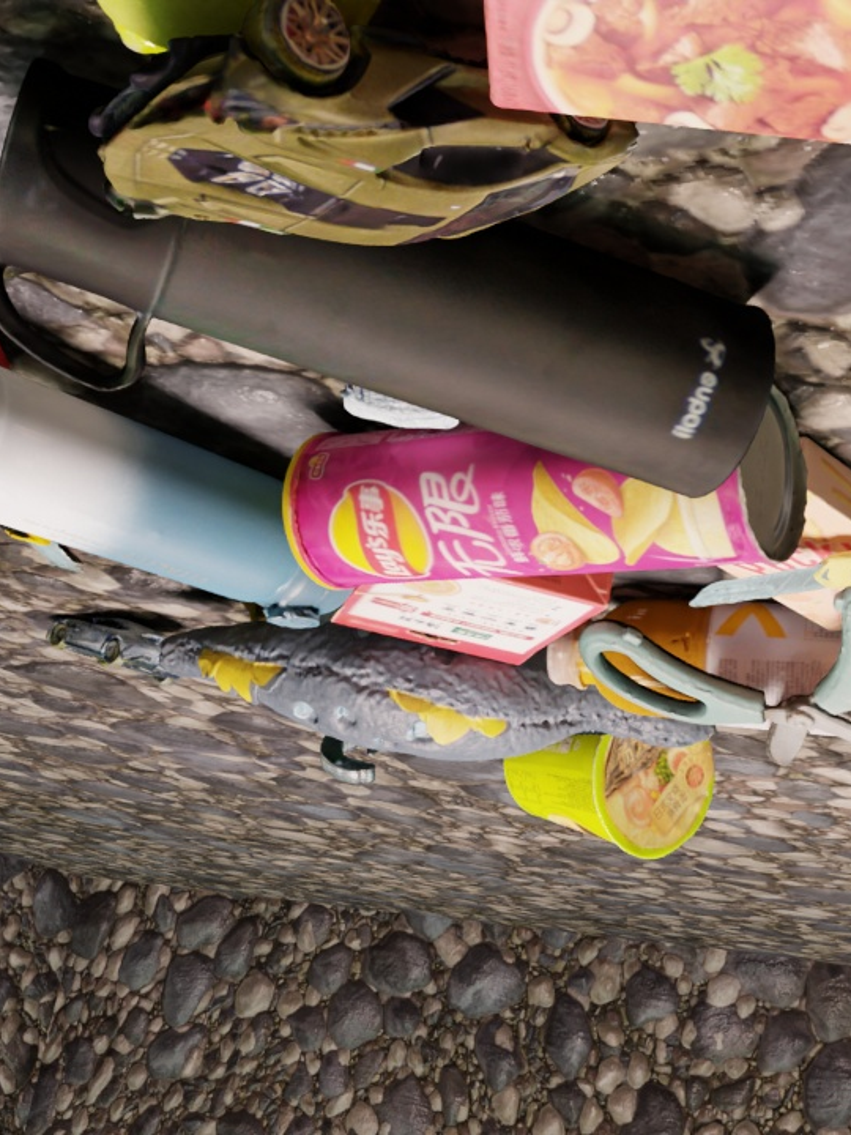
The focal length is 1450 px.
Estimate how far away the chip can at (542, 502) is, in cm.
59.3
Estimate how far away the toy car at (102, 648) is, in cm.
103.8
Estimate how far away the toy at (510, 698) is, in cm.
86.9
